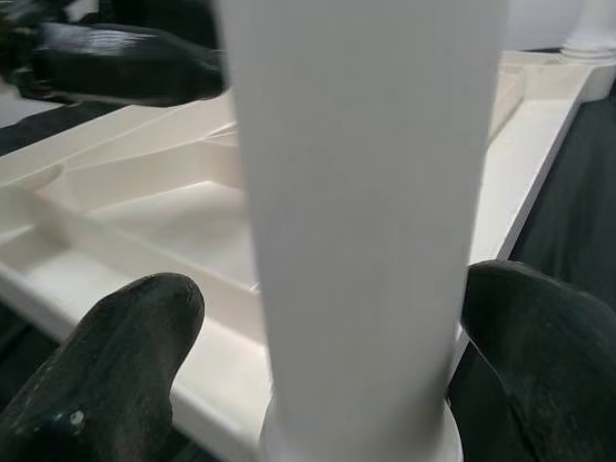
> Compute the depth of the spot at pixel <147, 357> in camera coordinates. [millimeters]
69 mm
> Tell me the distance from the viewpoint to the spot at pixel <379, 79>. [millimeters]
53 mm
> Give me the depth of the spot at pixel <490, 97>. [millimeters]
62 mm
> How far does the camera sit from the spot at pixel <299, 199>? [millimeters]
61 mm
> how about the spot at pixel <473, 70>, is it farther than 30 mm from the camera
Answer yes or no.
Yes
